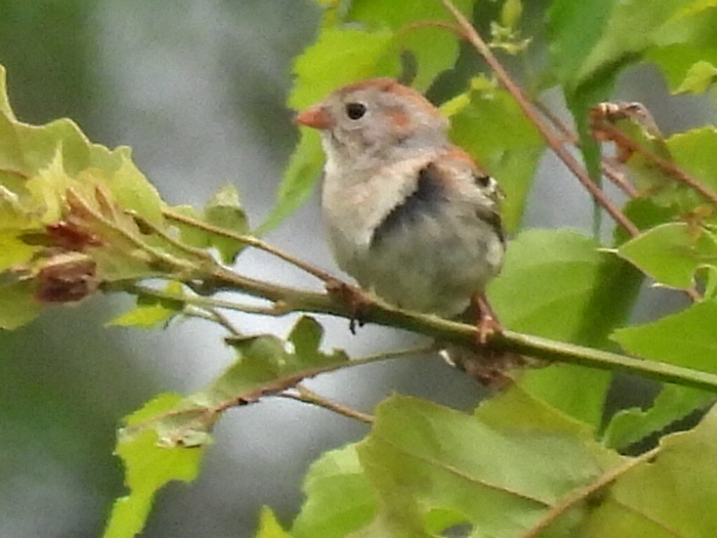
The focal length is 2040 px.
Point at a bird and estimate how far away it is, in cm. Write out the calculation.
Location: (407, 202)
Edge pixels: (340, 88), (484, 342)
Size in pixels = sqrt((484 - 340)^2 + (342 - 88)^2) = 292 px
Physical size: about 8.2 cm
Depth = focal length * physical size / size in pixels = 2040 * 8.2 / 292 = 57.3 cm
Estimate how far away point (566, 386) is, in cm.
50.2
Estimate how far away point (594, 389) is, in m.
0.500
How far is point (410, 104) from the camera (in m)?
0.662
